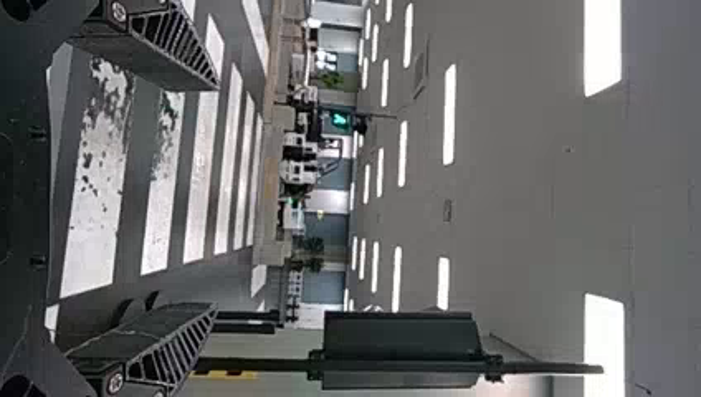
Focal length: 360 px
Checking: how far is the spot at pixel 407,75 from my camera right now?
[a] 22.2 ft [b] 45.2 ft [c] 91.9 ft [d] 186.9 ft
a
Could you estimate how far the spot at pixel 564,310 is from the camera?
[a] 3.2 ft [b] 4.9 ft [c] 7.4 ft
c
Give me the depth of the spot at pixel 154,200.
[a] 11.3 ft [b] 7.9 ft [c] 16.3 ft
b
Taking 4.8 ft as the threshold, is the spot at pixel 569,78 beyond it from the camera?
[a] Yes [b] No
a
